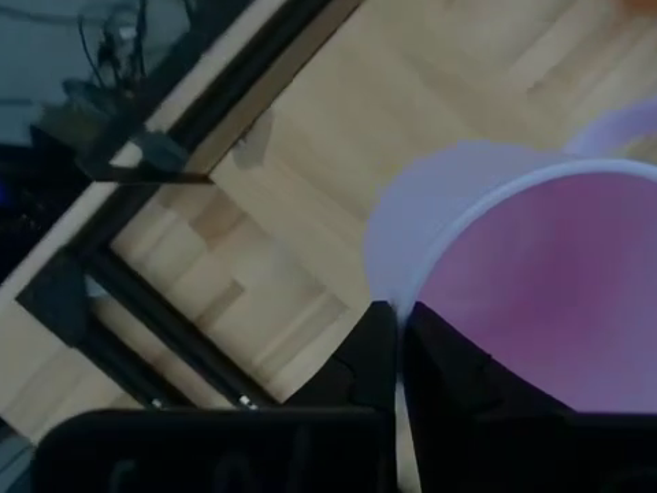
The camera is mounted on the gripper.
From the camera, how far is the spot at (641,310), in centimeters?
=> About 12.6cm.
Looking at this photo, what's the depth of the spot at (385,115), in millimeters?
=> About 304mm.
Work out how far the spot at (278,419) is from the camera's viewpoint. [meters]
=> About 0.035m.
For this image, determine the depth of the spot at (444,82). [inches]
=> About 11.7in.
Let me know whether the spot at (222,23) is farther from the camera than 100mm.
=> Yep.
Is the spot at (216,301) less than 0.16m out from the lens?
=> Nope.
